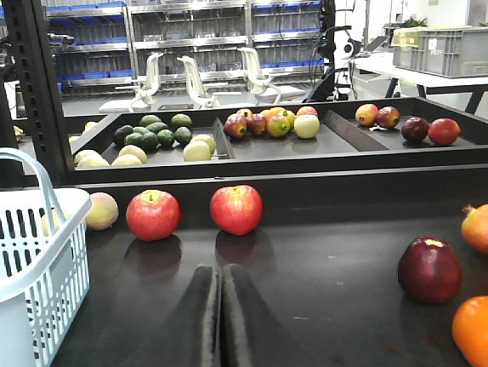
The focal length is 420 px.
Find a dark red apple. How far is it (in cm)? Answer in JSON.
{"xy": [429, 269], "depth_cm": 52.8}
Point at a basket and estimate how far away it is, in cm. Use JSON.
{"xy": [8, 282], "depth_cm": 38.3}
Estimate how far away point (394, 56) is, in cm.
252.2
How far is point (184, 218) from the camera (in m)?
0.870
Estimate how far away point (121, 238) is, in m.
0.800
